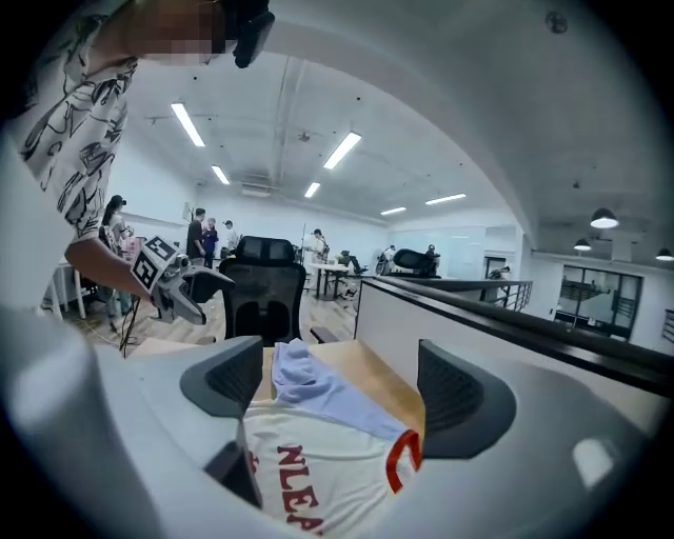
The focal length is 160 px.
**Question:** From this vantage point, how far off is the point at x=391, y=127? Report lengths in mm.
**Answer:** Somewhere near 2440 mm.

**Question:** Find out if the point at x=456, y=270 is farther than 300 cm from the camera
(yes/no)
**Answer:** yes

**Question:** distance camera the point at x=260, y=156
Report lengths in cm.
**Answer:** Approximately 356.1 cm.

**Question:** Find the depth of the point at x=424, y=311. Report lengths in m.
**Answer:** It's 0.363 m away.

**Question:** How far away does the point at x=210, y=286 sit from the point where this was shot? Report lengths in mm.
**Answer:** 297 mm from the camera.

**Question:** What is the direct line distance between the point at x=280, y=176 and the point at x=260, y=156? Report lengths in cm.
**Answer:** 115.4 cm

